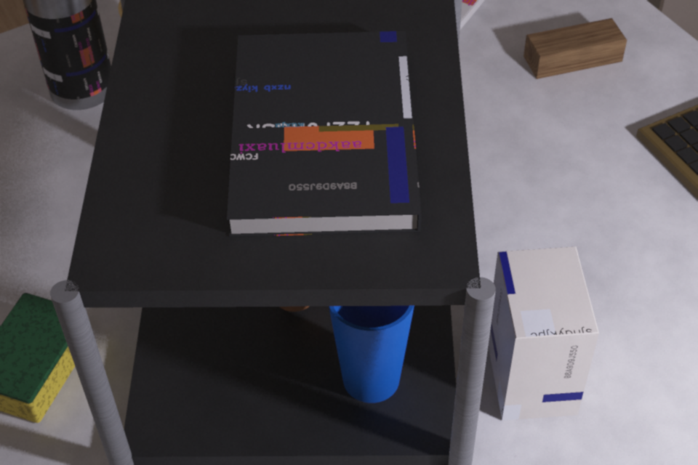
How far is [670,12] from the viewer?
7.430 ft

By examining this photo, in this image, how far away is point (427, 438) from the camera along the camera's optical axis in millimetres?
904

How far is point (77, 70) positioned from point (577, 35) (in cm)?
51.7

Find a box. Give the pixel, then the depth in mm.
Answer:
(541,333), 848 mm

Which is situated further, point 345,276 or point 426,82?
point 426,82

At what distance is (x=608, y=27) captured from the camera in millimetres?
1207

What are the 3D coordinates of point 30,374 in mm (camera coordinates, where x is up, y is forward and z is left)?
(-115, 926, 259)

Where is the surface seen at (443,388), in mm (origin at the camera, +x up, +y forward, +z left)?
(-128, 934, -77)

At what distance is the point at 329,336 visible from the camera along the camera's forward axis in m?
0.97

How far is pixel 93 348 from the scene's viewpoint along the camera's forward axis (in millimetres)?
777

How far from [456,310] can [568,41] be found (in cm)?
35.3

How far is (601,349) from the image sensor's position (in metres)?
0.98

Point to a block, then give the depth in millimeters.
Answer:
[574,48], 1187 millimeters

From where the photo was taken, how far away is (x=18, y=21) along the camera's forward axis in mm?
2734

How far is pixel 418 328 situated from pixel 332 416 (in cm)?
11.3

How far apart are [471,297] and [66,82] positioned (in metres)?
0.59

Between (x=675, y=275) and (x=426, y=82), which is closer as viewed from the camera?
(x=426, y=82)

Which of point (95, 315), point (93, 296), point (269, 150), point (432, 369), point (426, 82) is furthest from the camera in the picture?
point (95, 315)

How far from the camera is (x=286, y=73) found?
0.84m
